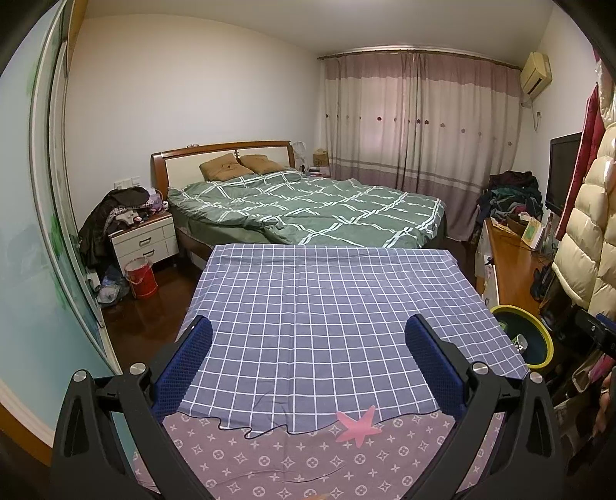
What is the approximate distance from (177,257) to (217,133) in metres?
1.40

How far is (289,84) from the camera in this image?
2.70 m

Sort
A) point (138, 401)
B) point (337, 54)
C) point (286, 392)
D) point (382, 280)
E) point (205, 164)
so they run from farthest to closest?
1. point (337, 54)
2. point (205, 164)
3. point (382, 280)
4. point (286, 392)
5. point (138, 401)

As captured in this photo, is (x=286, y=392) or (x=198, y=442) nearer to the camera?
(x=198, y=442)

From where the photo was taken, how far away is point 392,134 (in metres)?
2.77

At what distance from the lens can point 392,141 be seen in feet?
9.21

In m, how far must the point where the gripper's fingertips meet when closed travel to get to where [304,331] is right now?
0.26

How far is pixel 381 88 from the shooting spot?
2.57m

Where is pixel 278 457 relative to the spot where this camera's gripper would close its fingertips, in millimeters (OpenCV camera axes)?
(-29, 185, 54)

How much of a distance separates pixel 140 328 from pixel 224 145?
200.1 centimetres

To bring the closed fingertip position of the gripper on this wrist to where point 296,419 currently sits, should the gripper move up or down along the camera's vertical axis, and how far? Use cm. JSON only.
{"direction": "down", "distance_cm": 16.1}

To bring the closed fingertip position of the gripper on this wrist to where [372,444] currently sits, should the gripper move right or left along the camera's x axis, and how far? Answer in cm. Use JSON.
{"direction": "right", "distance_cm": 7.7}

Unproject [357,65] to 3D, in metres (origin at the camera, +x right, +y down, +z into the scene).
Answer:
(0.765, -2.764, 2.594)

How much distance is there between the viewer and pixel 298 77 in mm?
2755

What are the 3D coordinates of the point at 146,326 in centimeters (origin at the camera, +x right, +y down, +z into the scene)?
(-105.9, 48.4, 126.4)

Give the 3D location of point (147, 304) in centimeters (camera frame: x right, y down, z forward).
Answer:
(-117.6, 37.8, 145.1)

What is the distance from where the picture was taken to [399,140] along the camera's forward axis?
2736mm

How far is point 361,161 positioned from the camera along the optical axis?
317.2 centimetres

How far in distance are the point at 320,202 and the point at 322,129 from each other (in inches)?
89.75

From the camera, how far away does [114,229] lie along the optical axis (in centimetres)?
138.4

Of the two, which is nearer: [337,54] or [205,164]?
[205,164]

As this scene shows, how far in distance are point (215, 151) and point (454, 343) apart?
2.57 m

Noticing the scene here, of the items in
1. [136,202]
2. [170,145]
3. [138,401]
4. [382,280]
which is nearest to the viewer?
[138,401]

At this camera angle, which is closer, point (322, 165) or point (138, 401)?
point (138, 401)

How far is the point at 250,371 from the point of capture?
0.969ft

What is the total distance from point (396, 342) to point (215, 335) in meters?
0.29

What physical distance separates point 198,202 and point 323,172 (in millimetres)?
2269
